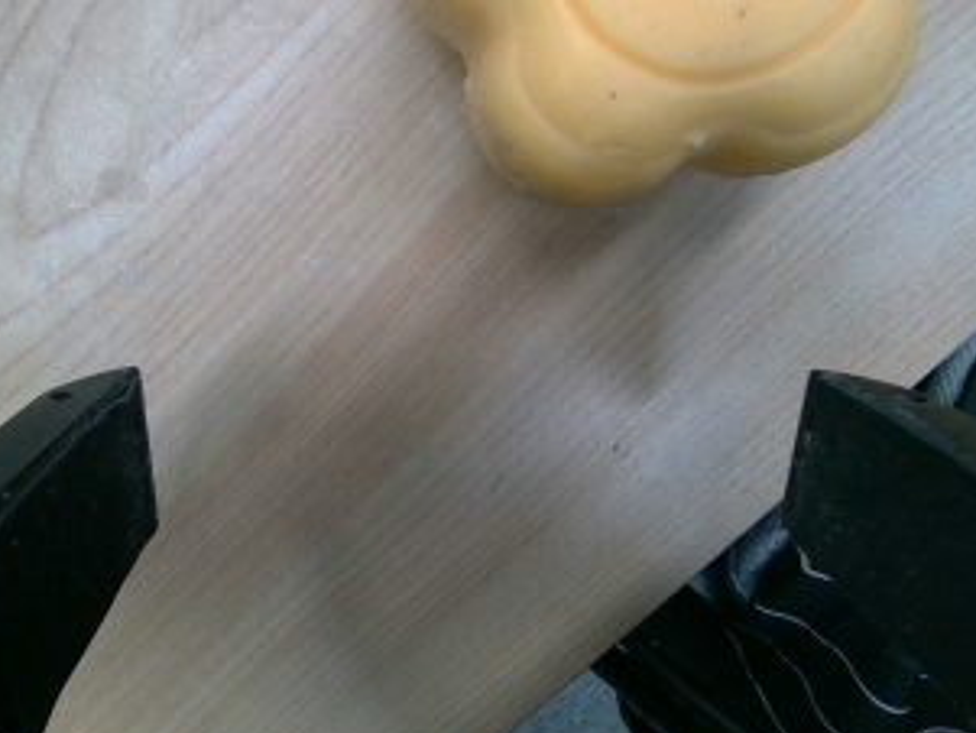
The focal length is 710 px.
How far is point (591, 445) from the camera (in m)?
0.123
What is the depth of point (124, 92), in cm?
10.7
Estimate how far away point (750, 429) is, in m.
0.123
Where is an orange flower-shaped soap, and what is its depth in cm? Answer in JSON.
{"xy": [620, 89], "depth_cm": 7.6}
